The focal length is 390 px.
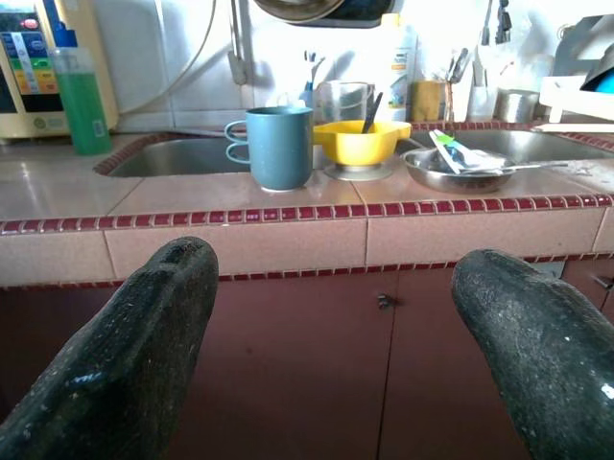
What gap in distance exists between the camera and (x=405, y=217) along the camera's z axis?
43.2 cm

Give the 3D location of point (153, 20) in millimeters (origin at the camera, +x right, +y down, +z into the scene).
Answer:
(-337, -448, 819)

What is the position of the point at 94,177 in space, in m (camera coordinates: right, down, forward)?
(-0.311, -0.075, 0.553)

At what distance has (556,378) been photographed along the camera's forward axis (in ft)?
0.205

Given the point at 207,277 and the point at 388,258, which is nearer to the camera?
the point at 207,277

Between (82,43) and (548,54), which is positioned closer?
(82,43)

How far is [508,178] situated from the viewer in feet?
1.567

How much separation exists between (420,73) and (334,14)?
24.8 cm

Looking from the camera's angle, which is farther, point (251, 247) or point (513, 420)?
point (251, 247)

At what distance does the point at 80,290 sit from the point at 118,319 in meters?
0.510

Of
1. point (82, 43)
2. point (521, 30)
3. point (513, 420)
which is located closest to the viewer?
point (513, 420)

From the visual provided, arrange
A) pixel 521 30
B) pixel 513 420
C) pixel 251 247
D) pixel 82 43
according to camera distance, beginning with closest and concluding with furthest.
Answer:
pixel 513 420 → pixel 251 247 → pixel 82 43 → pixel 521 30

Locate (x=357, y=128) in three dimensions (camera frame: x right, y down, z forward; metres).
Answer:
(0.071, -0.152, 0.580)

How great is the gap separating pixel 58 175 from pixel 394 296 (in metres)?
0.524

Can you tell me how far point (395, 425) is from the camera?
2.226 ft

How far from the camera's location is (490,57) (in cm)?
84.4

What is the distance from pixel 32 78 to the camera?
686mm

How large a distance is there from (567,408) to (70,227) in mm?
457

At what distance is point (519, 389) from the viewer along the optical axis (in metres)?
0.072

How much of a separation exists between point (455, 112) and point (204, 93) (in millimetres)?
587

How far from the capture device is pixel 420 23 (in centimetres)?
87.5

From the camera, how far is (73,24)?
0.672 metres

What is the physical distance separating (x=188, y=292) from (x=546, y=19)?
1107mm
